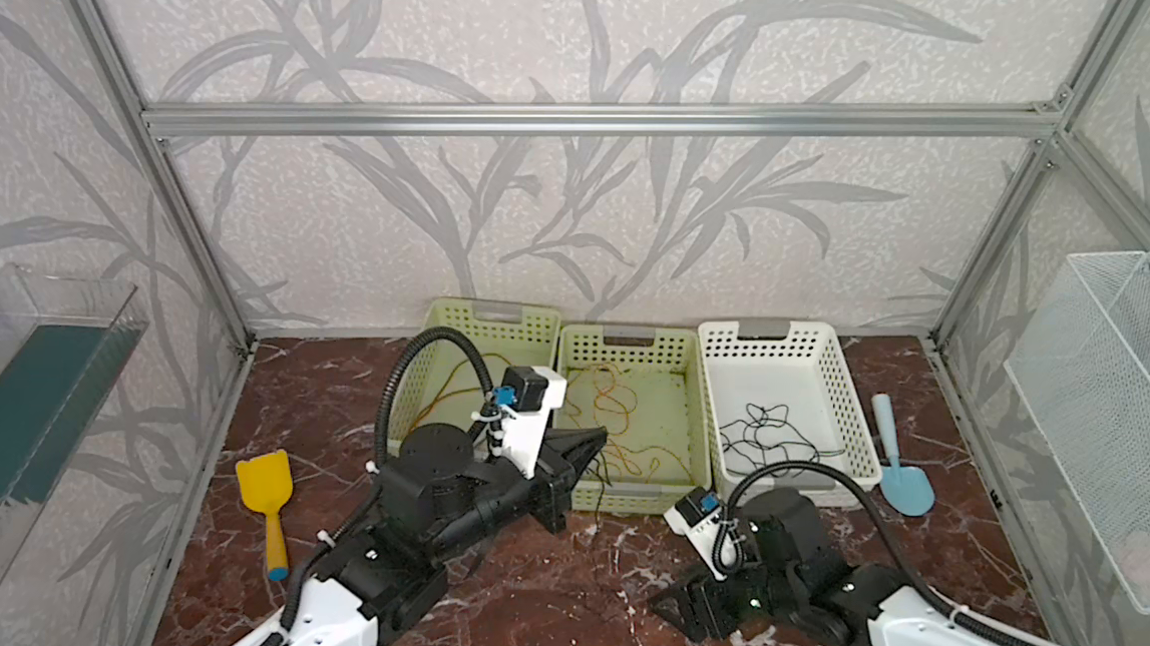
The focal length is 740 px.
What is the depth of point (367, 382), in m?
1.180
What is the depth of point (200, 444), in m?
1.153
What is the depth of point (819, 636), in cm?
64.6
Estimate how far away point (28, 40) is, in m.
0.790
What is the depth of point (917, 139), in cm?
101.9
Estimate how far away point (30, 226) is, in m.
0.797
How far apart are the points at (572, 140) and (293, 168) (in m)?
0.395
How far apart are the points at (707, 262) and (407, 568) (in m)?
0.784
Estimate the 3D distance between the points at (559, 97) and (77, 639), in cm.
88.9
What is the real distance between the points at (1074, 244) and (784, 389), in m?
0.421
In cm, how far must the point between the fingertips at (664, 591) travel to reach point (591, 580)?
13.3
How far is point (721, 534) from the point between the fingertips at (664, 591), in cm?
13.3
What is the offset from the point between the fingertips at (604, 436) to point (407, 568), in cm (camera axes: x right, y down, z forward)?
-16.1, 9.6, -14.0
